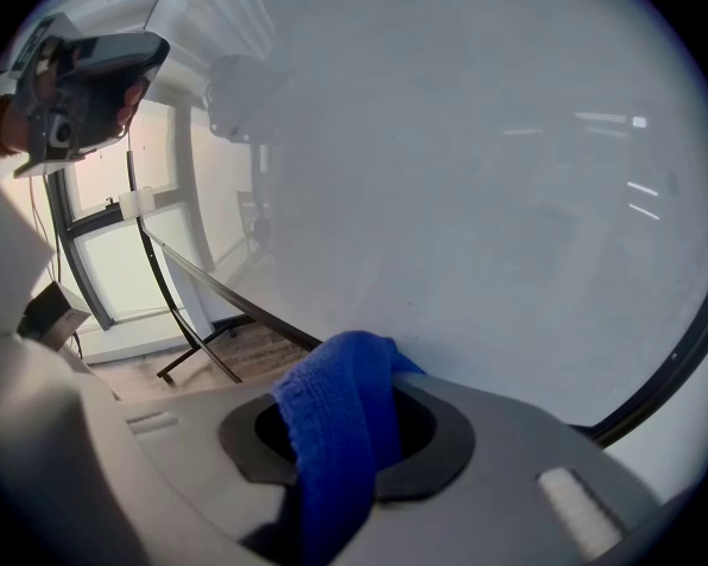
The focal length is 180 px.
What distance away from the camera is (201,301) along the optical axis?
3.049ft

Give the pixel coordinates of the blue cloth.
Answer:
(341,431)

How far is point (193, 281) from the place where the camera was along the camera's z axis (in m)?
0.861

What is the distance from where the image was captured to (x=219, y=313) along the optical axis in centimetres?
102.6

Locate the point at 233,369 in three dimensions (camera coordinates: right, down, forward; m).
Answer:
(-0.701, 0.518, 0.881)

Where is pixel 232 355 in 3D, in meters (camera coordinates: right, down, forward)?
(-0.753, 0.461, 0.951)

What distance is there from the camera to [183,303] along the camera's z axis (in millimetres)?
854

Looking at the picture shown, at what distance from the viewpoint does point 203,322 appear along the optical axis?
3.169 feet

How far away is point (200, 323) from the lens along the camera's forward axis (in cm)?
95.4

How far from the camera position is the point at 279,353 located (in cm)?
102.6

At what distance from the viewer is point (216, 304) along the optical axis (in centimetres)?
99.9
